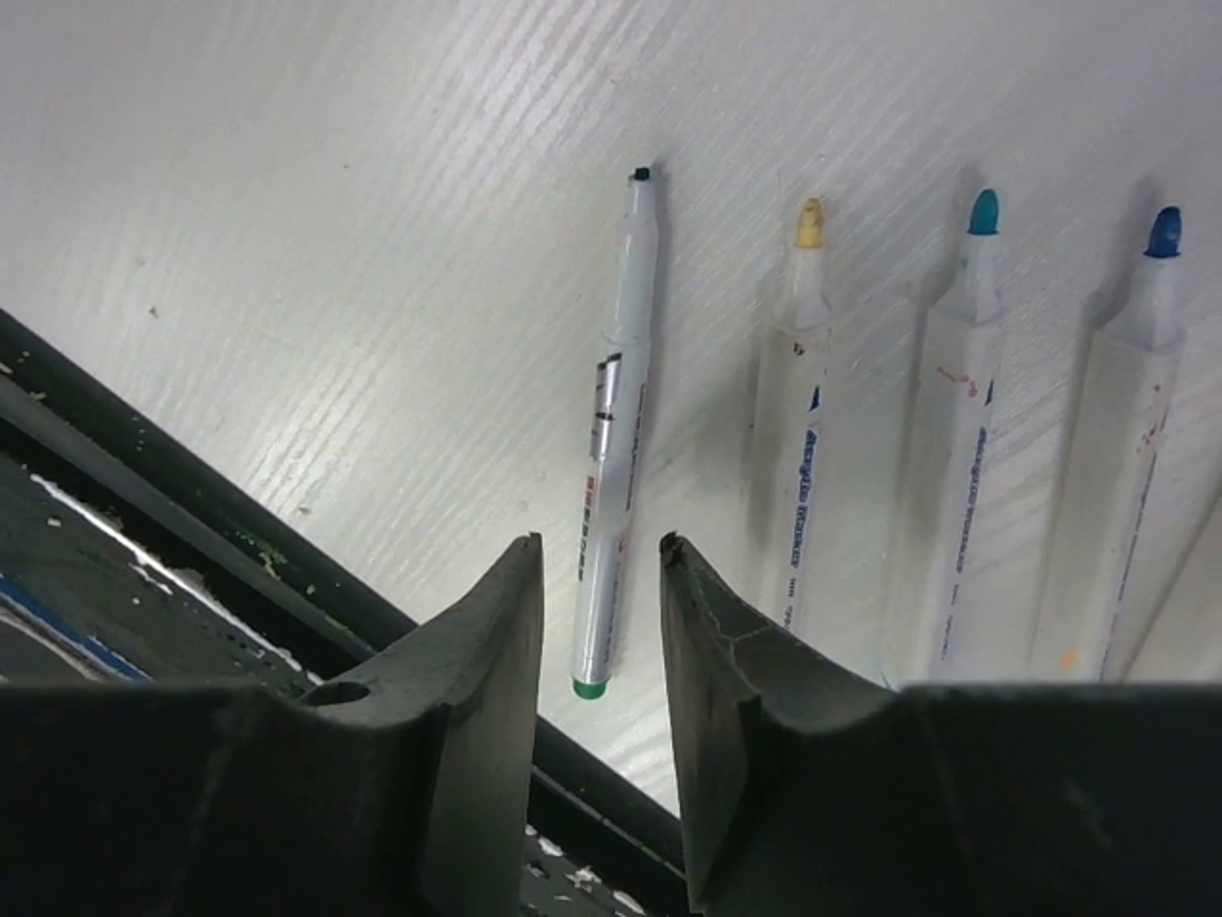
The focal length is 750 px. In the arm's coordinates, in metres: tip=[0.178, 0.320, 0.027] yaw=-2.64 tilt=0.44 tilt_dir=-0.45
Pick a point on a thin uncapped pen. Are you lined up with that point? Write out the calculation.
Thin uncapped pen: at (613, 440)
Where the gripper would land: (618, 509)
Gap right in the picture ≈ 0.000 m
Gap up in the picture ≈ 0.016 m
Picture right, in the arm's axes = (cos(yaw), sin(yaw)) = (cos(-2.64), sin(-2.64)) = (-0.877, -0.481)
Picture up, in the arm's axes = (-sin(yaw), cos(yaw)) = (0.481, -0.877)
Move = gap right × picture right + gap up × picture up = 0.000 × (-0.877, -0.481) + 0.016 × (0.481, -0.877) = (0.008, -0.014) m
Target = tip + move = (0.178, 0.320) + (0.008, -0.014) = (0.186, 0.306) m
Distance to move = √(0.008² + (-0.014)²) = 0.016 m
Lined up (within 0.02 m)? 0.016 < 0.02, so yes
